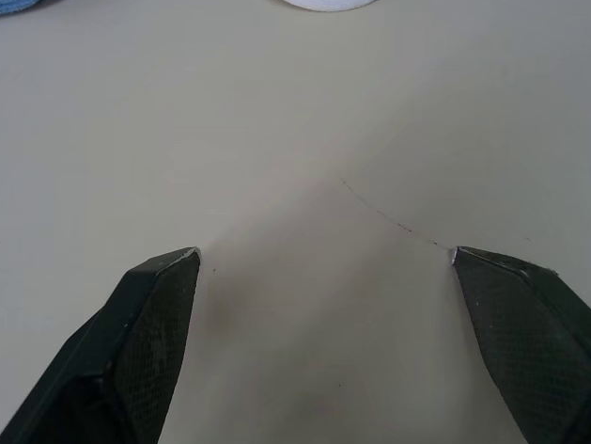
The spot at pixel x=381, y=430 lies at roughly 0.09m from the camera.
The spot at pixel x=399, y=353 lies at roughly 0.10m from the camera.
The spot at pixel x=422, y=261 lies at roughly 0.11m from the camera.
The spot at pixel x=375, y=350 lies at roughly 0.10m from the camera.
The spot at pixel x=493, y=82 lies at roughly 0.13m from the camera.
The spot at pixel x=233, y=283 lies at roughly 0.11m from the camera.
